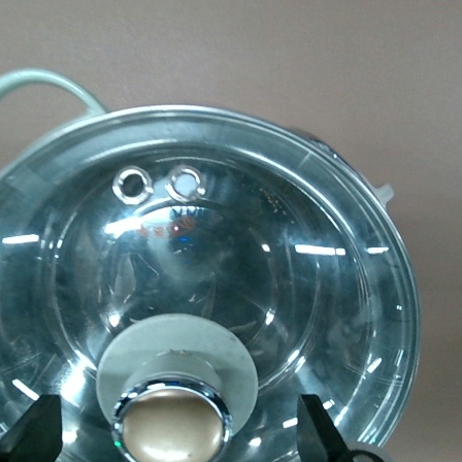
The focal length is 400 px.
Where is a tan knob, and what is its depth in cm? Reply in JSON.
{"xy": [173, 430], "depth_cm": 14.4}
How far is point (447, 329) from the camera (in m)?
0.345
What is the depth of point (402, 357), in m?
0.196
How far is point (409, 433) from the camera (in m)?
0.370
